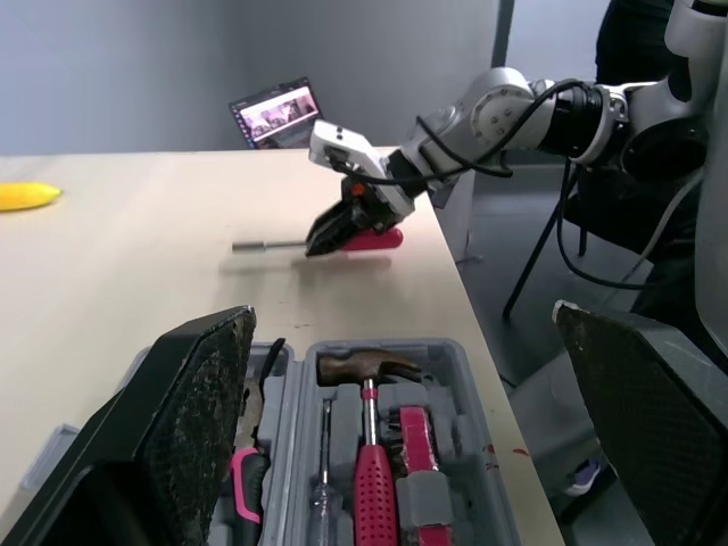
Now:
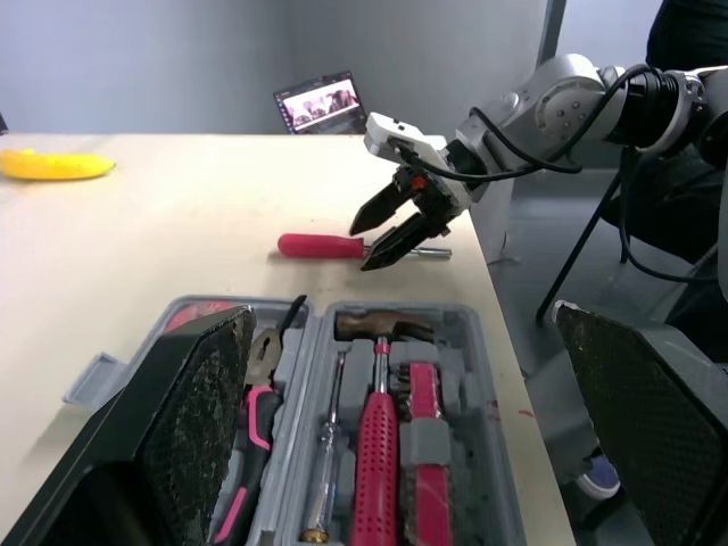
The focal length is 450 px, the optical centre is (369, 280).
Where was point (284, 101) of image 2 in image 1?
[241, 112]
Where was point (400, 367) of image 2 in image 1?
[390, 413]
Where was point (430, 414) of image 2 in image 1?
[426, 466]
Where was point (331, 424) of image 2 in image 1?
[323, 486]
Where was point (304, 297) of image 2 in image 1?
[282, 340]
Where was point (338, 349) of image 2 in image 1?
[323, 397]
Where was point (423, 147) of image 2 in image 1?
moved
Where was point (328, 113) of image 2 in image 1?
[287, 121]
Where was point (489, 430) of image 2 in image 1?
[488, 479]
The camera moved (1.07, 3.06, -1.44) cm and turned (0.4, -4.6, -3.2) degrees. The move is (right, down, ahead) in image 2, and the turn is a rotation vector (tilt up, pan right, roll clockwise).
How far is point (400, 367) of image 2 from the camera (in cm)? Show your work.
In image 1: (390, 413)
Lens distortion: small
Without the rotation = (390, 413) rotated by (-0.4, 4.6, 3.2) degrees = (419, 419)
Parallax in y = 419 − 367 = 52 px
Pixels from centre = 419 − 280 = 139 px
Depth = (focal length × move down − pixels from centre × move ahead) ÷ parallax = (450 × 3.06 − 139 × (-1.44)) ÷ 52 = (1377 − (-200.16)) ÷ 52 = 1577.16 ÷ 52 = 30.3 cm
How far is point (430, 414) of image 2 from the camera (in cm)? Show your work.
In image 1: (426, 466)
Lens distortion: small
Without the rotation = (426, 466) rotated by (-0.4, 4.6, 3.2) degrees = (453, 476)
Parallax in y = 476 − 414 = 62 px
Pixels from centre = 476 − 280 = 196 px
Depth = (focal length × move down − pixels from centre × move ahead) ÷ parallax = (450 × 3.06 − 196 × (-1.44)) ÷ 62 = (1377 − (-282.24)) ÷ 62 = 1659.24 ÷ 62 = 26.8 cm
